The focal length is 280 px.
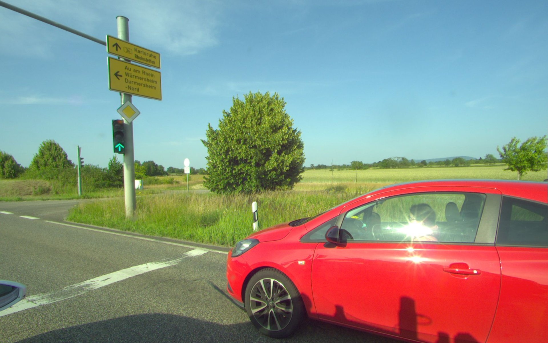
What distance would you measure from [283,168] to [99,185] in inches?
819

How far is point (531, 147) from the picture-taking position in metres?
20.0

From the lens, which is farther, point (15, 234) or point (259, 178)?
point (259, 178)

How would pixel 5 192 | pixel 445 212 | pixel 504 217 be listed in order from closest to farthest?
pixel 504 217, pixel 445 212, pixel 5 192

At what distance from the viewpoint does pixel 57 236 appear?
7.55 m

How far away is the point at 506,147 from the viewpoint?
20.9 metres

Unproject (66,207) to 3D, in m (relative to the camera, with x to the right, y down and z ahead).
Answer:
(-11.10, 1.56, 14.99)

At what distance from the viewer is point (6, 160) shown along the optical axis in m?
45.9

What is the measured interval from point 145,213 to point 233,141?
8473 millimetres

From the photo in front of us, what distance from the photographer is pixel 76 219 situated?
10293 mm

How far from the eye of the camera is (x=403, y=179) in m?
44.3

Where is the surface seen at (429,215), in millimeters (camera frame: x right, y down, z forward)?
(1338, 320, 2423)

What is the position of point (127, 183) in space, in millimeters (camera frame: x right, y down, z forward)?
(-16710, 745, 31808)

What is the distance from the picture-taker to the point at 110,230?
335 inches

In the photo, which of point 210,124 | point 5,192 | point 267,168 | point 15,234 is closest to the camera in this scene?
point 15,234

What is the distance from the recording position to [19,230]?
8.29 metres

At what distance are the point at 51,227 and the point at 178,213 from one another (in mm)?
3879

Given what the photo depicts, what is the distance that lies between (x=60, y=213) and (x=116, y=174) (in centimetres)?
1940

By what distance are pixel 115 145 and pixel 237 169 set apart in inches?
335

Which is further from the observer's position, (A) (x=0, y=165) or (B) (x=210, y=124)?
(A) (x=0, y=165)

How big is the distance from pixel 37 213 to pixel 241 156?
10374 millimetres

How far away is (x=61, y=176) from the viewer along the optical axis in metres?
27.3

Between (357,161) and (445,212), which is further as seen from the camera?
(357,161)
